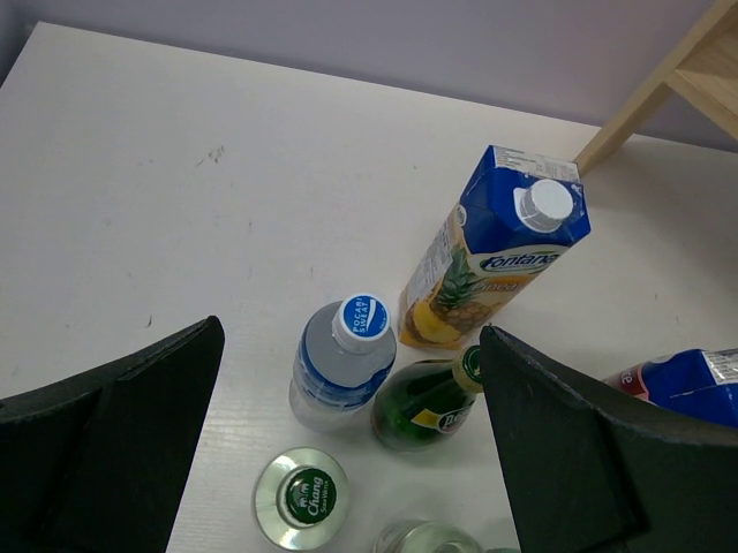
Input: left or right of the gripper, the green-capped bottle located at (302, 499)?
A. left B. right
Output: A.
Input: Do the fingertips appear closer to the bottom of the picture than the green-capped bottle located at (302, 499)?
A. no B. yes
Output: A.
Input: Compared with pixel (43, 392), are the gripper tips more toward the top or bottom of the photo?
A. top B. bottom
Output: A.
